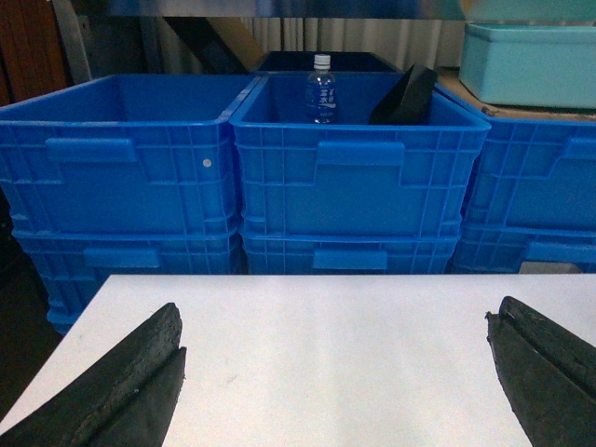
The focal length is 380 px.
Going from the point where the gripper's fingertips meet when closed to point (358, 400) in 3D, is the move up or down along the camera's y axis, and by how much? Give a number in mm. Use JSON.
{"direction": "down", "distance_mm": 141}

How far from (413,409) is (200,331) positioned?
24.8 centimetres

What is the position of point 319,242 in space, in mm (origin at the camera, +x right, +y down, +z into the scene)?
(18, 14, 528)

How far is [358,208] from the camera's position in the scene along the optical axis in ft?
1.66

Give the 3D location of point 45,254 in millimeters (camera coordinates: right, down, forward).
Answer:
(-375, 31, 534)

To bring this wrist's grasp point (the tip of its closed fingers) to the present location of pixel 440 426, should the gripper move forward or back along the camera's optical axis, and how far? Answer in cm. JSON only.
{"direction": "forward", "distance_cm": 24.1}

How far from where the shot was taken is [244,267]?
58.3 cm

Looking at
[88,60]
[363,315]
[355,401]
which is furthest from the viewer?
[88,60]

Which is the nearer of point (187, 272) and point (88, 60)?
point (187, 272)

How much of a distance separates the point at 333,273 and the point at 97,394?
0.49 m

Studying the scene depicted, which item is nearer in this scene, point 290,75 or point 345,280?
point 345,280

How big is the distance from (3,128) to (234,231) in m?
0.30

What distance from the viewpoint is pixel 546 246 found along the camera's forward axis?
556mm

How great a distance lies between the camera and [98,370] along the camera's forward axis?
7.3 centimetres

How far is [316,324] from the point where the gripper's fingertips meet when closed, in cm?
36.5

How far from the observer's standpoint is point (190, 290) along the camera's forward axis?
1.651 ft

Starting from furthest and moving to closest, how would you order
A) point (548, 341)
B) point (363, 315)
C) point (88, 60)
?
point (88, 60), point (363, 315), point (548, 341)

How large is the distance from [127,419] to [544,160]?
57.4cm

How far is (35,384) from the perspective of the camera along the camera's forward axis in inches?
14.91

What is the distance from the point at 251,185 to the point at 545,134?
1.270 feet

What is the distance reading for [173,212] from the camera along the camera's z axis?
0.50 m

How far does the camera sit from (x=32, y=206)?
498mm

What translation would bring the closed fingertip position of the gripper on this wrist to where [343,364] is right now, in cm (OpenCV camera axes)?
(3.0, 11.9, 30.3)

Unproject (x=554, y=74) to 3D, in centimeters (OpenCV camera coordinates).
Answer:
(34.8, -22.3, 52.5)

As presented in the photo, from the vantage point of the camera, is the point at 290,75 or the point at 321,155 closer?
the point at 321,155

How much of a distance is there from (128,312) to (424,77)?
1.914 ft

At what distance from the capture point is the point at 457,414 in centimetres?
35.2
